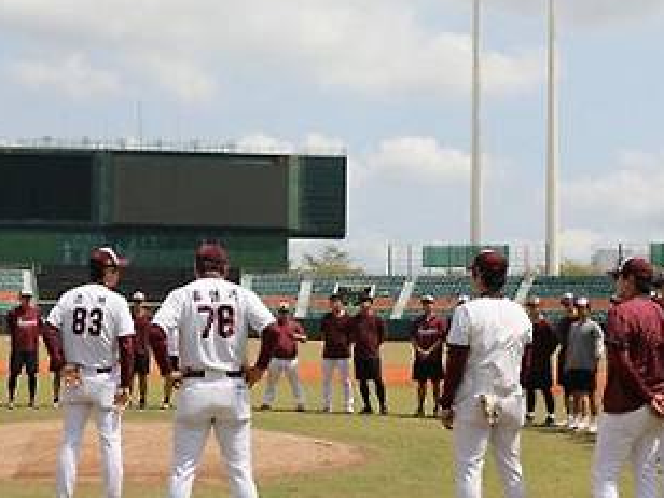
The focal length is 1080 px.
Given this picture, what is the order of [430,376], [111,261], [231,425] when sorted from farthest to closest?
[430,376], [111,261], [231,425]

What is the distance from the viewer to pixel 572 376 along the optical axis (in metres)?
17.1

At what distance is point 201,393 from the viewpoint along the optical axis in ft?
25.4

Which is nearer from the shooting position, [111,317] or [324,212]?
[111,317]

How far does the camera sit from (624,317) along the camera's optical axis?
8.20m

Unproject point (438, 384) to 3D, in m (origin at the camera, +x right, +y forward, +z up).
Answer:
(1.93, 19.73, -2.47)

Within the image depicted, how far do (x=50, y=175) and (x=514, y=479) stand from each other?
181 feet

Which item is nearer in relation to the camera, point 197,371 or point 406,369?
point 197,371

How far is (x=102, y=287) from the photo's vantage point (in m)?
9.37

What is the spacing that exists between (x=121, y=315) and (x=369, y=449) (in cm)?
622

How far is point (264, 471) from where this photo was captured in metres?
12.2

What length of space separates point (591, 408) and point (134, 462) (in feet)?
27.1

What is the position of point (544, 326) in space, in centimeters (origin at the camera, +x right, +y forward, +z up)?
(360, 1853, -132)

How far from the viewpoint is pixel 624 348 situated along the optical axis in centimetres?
811

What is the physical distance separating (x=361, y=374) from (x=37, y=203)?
4399cm

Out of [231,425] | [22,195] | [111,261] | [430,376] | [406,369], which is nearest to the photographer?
[231,425]

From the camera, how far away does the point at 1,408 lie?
64.4ft

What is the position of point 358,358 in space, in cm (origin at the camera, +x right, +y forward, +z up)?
(49, 1993, -203)

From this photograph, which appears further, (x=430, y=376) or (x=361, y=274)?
(x=361, y=274)

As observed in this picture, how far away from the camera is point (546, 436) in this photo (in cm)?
1682

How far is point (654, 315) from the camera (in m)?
8.34

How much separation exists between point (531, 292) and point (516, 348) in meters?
48.6

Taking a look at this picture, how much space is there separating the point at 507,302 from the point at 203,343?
93.1 inches
